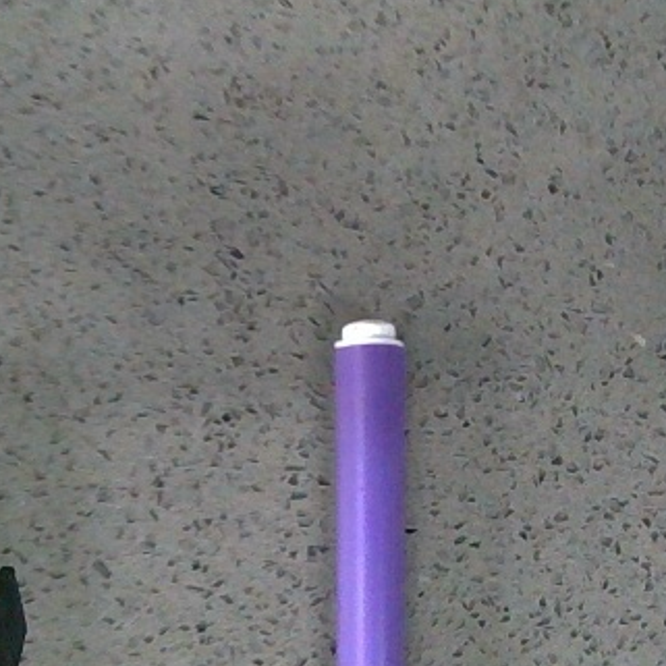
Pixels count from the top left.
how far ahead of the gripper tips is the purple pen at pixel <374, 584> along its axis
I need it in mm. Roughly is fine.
62
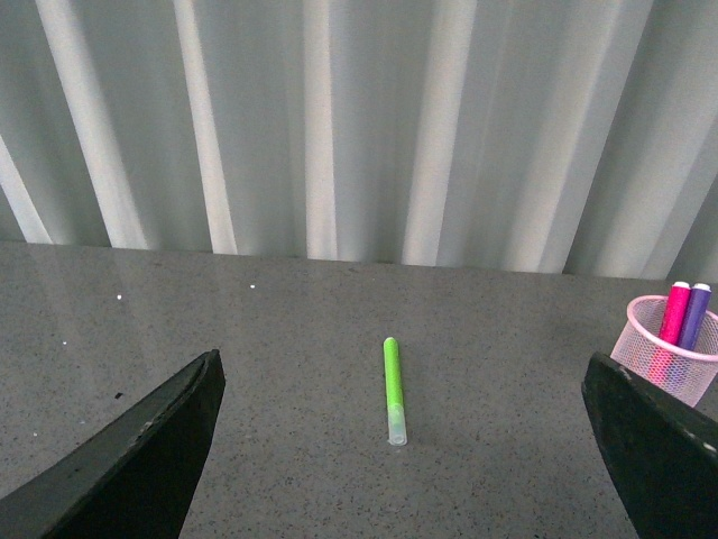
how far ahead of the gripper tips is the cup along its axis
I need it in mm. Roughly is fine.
221
